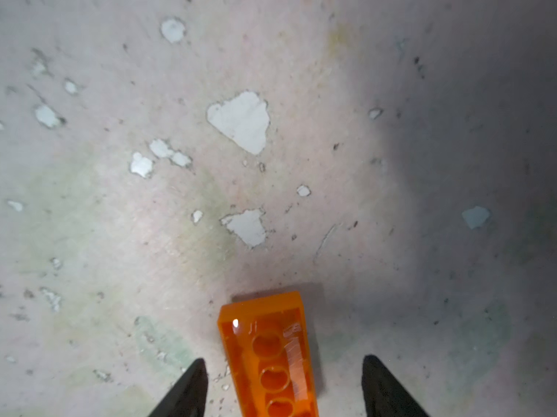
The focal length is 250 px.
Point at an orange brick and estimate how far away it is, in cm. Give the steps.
Location: (269, 368)
Opposite edges: (231, 375), (311, 362)
Span in the image = √((311 - 231)² + (375 - 362)²) = 81 px
Real span ≈ 3.2 cm
Depth = focal length × real span / span in the image = 250 × 3.2 / 81 = 9.9 cm
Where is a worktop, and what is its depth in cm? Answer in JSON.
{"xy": [77, 227], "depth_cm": 8.9}
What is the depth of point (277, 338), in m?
0.098
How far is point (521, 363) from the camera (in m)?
0.128
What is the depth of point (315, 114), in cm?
8.6
